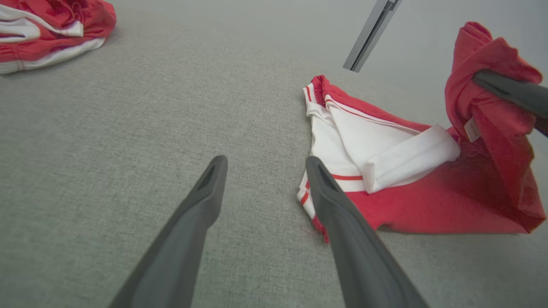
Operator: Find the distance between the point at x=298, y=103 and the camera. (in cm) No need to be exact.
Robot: about 26 cm
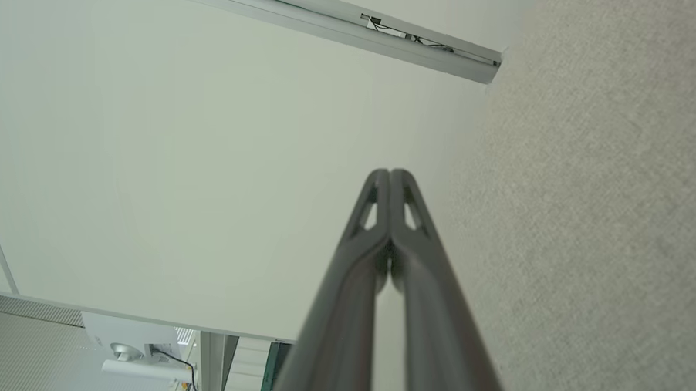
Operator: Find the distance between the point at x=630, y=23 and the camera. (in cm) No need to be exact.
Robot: about 18 cm
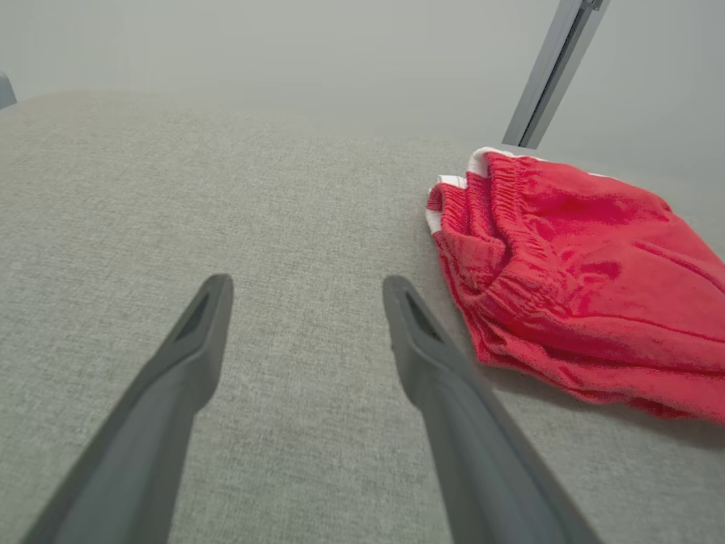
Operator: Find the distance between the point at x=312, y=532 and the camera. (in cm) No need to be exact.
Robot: about 14 cm
